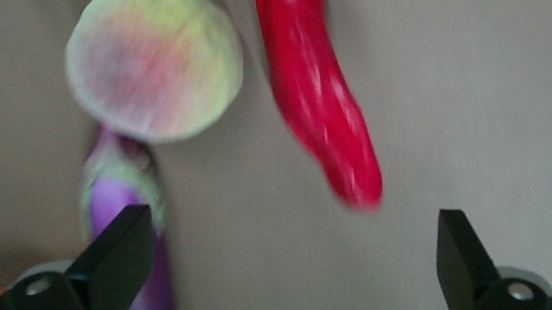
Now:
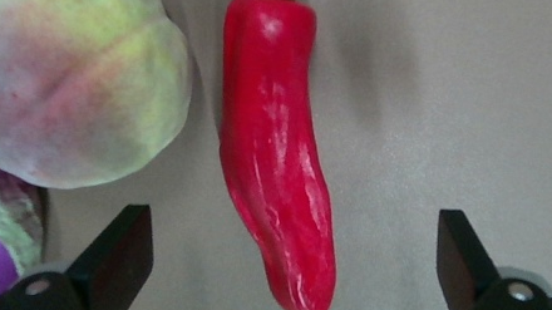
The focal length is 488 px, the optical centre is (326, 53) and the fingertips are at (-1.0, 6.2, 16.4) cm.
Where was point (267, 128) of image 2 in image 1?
[303, 68]
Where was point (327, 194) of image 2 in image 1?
[359, 109]
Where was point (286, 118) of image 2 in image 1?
[315, 59]
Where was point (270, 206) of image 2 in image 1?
[318, 124]
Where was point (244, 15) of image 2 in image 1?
out of view
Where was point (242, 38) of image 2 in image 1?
[271, 6]
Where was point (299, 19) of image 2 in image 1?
out of view
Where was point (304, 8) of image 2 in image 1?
out of view
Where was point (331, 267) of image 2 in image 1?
[375, 164]
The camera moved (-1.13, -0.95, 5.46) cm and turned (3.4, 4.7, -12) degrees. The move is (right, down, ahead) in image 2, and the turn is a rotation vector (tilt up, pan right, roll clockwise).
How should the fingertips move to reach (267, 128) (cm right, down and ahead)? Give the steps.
In image 1: (303, 68)
Lens distortion: small
Without the rotation = (303, 68) rotated by (-3.4, -4.7, 12) degrees = (257, 88)
Parallax in y = 88 − 128 = -40 px
Pixels from centre = 88 − 53 = 35 px
Depth = (focal length × move down − pixels from centre × move ahead) ÷ parallax = (488 × (-0.95) − 35 × 5.46) ÷ (-40) = (-463.6 − 191.1) ÷ (-40) = -654.7 ÷ (-40) = 16.4 cm
Right of the camera = (x − centre x) × depth ÷ focal length = (267 − 326) × 16.4 ÷ 488 = -2.0 cm
Down from the camera = (y − centre y) × depth ÷ focal length = (128 − 53) × 16.4 ÷ 488 = 2.5 cm
Offset = (right, down, depth) − fingertips = (-2.0, 2.5, 16.4) − (-1.0, 6.2, 16.4) = (-1.0, -3.7, 0.0) cm
Between the fingers? no
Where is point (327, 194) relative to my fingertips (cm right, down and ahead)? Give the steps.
In image 1: (359, 109)
Lens distortion: small
Without the rotation = (359, 109) rotated by (-3.4, -4.7, 12) degrees = (304, 140)
Parallax in y = 140 − 194 = -54 px
Pixels from centre = 140 − 53 = 87 px
Depth = (focal length × move down − pixels from centre × move ahead) ÷ parallax = (488 × (-0.95) − 87 × 5.46) ÷ (-54) = (-463.6 − 475.02) ÷ (-54) = -938.62 ÷ (-54) = 17.4 cm
Right of the camera = (x − centre x) × depth ÷ focal length = (327 − 326) × 17.4 ÷ 488 = 0.0 cm
Down from the camera = (y − centre y) × depth ÷ focal length = (194 − 53) × 17.4 ÷ 488 = 5.0 cm
Offset = (right, down, depth) − fingertips = (0.0, 5.0, 17.4) − (-1.0, 6.2, 16.4) = (1.0, -1.2, 1.0) cm
Between the fingers? maybe
